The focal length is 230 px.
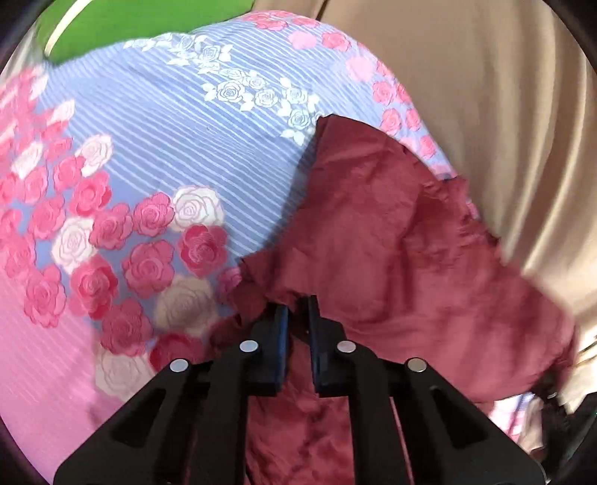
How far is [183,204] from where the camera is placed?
135 mm

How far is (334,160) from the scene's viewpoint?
0.177m

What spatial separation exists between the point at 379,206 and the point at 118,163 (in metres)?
0.197

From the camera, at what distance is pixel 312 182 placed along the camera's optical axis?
0.557 ft

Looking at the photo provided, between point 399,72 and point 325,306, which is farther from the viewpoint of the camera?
point 399,72

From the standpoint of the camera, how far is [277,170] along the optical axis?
0.183m

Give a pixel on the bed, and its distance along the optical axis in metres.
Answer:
(149, 149), 0.134 metres

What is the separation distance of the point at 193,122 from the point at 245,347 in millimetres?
175

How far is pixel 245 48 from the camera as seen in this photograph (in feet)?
0.556

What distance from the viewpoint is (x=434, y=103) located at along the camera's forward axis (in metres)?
0.230

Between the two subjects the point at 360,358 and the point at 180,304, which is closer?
the point at 360,358

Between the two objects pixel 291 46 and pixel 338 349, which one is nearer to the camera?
pixel 338 349

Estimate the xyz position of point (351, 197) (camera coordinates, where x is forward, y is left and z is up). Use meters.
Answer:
(0.158, -0.038, 0.032)

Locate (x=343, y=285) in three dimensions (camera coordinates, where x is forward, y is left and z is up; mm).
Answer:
(136, -28, -26)

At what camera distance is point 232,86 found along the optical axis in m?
0.171

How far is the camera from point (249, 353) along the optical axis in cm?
7.4

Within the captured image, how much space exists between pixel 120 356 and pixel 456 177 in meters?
0.416

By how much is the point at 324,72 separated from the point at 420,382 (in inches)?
10.60
